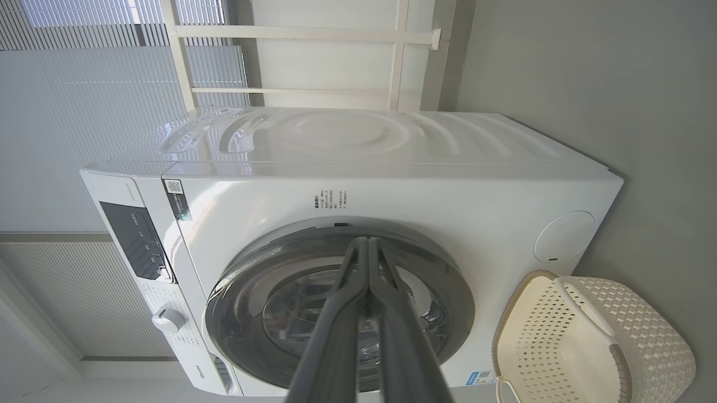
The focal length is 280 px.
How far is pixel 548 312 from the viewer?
0.504 m

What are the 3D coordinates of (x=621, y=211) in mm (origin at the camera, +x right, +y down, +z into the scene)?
(411, 15, 421)

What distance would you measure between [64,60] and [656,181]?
5.391 ft

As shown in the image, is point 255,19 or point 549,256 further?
point 255,19

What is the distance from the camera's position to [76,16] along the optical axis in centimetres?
87.5

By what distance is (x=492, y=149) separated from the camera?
48.7cm

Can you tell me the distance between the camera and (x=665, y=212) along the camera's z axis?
35.7 cm

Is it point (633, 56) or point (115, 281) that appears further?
point (115, 281)

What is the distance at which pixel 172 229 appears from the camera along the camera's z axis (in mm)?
407

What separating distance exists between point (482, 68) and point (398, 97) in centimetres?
35.9

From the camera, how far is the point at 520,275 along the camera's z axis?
1.586 ft

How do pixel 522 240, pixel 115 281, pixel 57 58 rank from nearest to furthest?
pixel 522 240
pixel 57 58
pixel 115 281

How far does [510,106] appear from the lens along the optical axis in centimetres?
70.3

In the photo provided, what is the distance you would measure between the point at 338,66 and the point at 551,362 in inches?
42.33

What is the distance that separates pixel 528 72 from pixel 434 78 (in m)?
0.423

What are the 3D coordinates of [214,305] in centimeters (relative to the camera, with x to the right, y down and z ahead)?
(-21.9, 15.8, 42.4)

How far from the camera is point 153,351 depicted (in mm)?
1682

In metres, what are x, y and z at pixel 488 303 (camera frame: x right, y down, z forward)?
(0.242, 0.190, 0.518)

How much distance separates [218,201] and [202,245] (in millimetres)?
88

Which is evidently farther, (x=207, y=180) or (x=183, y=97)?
(x=183, y=97)

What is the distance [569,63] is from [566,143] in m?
0.151

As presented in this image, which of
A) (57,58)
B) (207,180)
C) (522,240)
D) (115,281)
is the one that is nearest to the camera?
(207,180)

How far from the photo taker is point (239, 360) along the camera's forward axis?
50.5 cm
